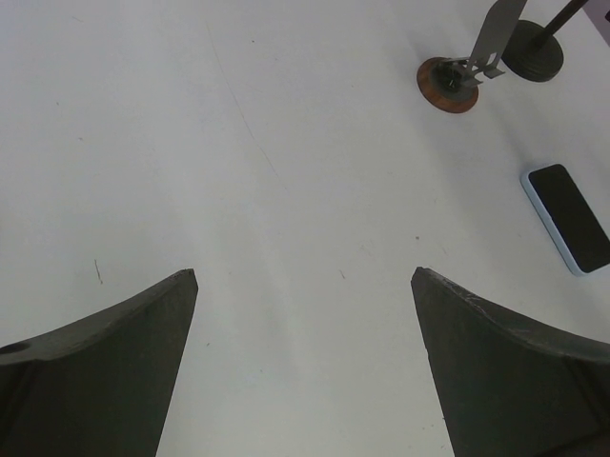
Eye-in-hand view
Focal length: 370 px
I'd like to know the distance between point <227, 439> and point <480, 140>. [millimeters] ~473 mm
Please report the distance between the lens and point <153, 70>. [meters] Its depth is about 0.432 m.
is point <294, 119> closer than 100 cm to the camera yes
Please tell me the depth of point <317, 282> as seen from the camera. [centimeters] Maybe 39.0 cm.
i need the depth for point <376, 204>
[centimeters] 43.7 cm.
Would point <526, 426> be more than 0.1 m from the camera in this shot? no
